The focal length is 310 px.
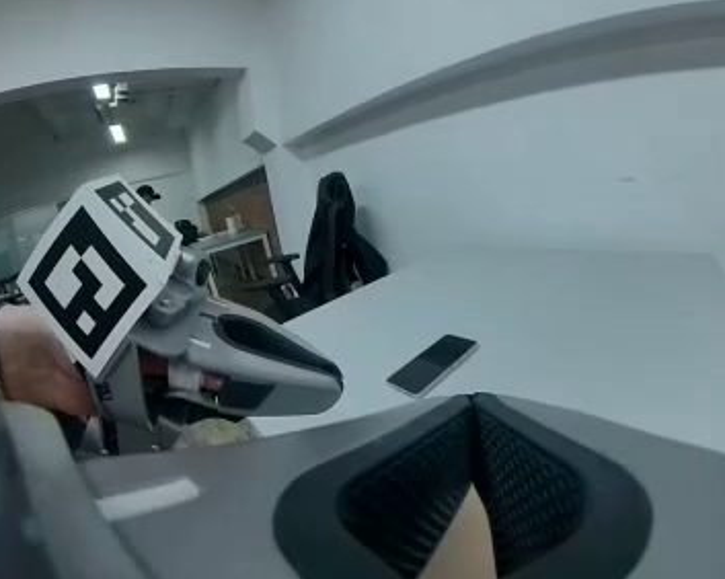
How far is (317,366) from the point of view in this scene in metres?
0.234

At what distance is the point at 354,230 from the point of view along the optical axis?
1708 mm

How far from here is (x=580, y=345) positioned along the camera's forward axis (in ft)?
1.359

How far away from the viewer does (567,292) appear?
58.7 cm

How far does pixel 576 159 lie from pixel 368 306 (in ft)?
2.630

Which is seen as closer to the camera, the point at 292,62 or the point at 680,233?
the point at 680,233

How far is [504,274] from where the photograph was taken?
79.5 cm

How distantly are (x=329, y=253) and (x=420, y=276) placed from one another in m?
0.740

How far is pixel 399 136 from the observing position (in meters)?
1.390

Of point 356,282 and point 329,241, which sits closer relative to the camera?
point 329,241

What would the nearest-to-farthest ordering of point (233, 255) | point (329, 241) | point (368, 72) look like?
1. point (368, 72)
2. point (329, 241)
3. point (233, 255)

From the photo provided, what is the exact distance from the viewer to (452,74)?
980 millimetres

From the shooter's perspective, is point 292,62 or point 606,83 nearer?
point 606,83

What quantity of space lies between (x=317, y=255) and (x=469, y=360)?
1266 mm

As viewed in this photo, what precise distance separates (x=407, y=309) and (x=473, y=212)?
67.4cm

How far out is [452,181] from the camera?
1227mm

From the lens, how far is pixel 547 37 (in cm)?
61.4

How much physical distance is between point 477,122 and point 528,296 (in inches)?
30.75

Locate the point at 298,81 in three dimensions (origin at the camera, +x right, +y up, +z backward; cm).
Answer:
(-46.8, 122.9, -172.7)

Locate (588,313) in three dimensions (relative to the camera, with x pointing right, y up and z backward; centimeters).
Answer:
(42.3, -5.9, -48.7)

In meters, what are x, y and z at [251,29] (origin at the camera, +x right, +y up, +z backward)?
(-0.931, 1.735, -1.841)

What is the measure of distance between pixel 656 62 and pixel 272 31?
2344 millimetres

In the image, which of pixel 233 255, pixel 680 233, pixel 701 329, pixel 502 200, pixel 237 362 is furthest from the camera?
pixel 233 255
